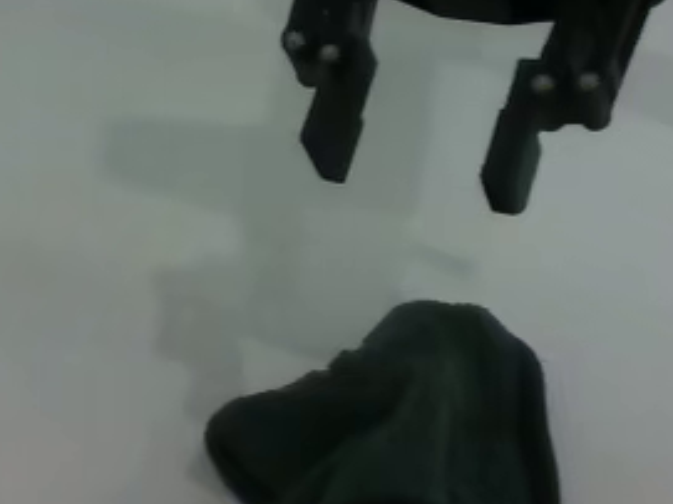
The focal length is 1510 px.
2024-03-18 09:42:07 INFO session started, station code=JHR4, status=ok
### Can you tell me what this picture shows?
Two dark gripper fingers reach over a pale surface with a dark, rumpled item lying on it and soft shadows around.

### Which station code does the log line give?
Station code JHR4

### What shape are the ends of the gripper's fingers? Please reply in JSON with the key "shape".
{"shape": "narrow and blocky with angled tips"}

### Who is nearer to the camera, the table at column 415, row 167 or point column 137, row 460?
point column 137, row 460

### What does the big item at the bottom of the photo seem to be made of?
It seems to be made of soft fabric.

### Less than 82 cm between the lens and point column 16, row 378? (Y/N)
Y

